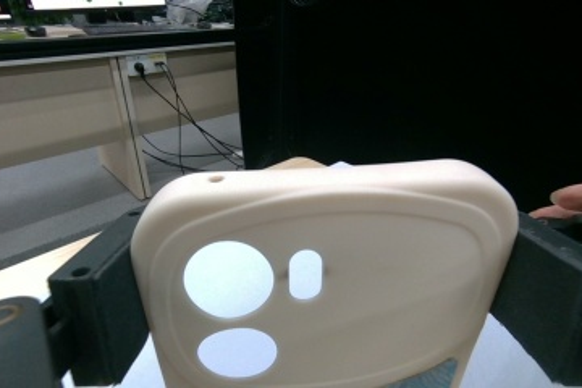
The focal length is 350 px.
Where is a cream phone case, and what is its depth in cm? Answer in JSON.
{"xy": [367, 241], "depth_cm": 7.5}
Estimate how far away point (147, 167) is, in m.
1.961
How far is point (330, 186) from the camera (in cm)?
7.1
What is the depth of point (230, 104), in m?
1.835
